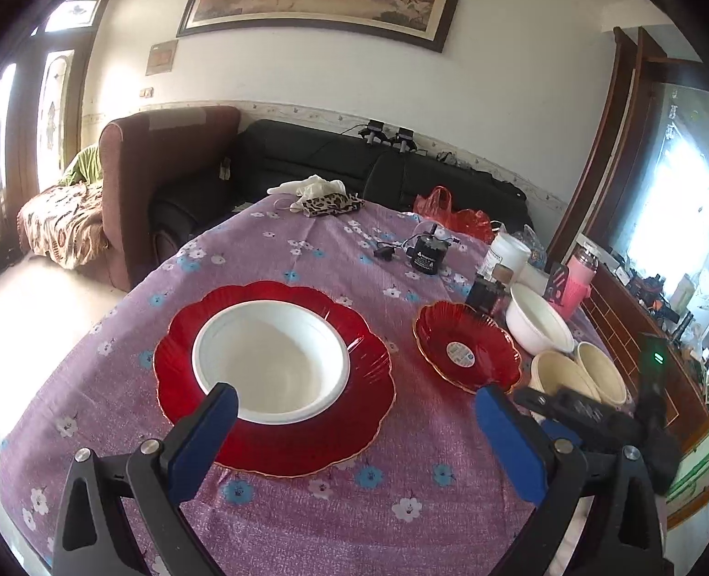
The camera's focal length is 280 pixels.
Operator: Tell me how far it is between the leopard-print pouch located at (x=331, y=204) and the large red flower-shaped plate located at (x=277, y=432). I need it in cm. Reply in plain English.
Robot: Around 53.6 centimeters.
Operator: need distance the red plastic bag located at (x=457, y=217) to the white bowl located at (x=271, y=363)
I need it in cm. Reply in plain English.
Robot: Best guess: 122.2 centimeters.
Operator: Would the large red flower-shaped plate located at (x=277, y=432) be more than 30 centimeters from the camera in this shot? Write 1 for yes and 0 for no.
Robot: 0
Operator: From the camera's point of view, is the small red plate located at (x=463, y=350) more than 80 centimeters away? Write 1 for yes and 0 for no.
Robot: 0
